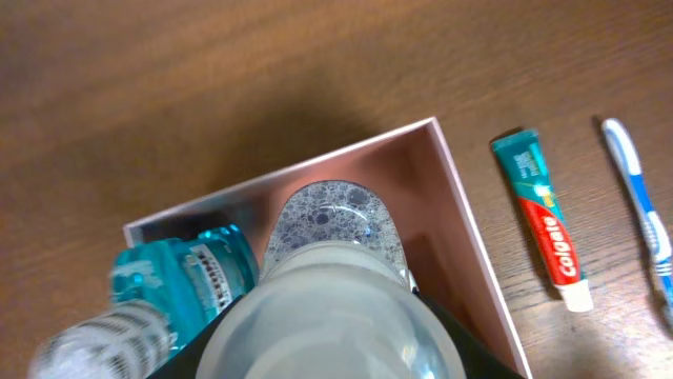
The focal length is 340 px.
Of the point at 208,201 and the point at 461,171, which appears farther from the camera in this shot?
the point at 461,171

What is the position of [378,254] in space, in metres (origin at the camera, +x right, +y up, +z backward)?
(0.010, -0.017, -0.089)

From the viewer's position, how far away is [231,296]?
209 millimetres

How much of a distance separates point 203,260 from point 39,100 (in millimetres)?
249

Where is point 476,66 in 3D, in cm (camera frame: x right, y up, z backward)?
(12.0, 10.6, -29.2)

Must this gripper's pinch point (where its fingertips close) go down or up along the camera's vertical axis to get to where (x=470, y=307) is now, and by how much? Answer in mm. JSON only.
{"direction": "down", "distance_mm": 58}

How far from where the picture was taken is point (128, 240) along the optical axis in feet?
0.656

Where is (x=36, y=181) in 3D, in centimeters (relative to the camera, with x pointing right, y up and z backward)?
(-26.7, 0.8, -30.0)

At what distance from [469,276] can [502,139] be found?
0.123 metres

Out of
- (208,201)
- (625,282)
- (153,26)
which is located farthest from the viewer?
(153,26)

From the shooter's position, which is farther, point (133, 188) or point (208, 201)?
point (133, 188)

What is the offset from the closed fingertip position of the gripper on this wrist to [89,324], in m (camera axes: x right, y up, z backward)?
(-0.086, -0.013, -0.023)

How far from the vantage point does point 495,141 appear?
28.5cm

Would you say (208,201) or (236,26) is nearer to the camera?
(208,201)

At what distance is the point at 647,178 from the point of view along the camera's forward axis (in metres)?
0.282

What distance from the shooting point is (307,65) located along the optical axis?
29.7cm

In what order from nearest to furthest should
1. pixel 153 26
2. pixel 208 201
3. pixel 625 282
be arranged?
pixel 208 201, pixel 625 282, pixel 153 26

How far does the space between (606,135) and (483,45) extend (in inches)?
4.98

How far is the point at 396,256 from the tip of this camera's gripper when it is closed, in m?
0.025

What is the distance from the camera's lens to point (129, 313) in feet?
0.430

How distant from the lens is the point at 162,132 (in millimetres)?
298

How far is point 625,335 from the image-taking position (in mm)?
277

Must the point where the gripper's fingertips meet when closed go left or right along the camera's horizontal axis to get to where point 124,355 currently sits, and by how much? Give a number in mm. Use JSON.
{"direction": "left", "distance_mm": 74}

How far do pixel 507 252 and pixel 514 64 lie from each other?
0.160 meters

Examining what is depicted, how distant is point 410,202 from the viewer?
286mm

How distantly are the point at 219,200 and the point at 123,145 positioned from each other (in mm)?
143

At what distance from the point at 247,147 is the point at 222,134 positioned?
25 millimetres
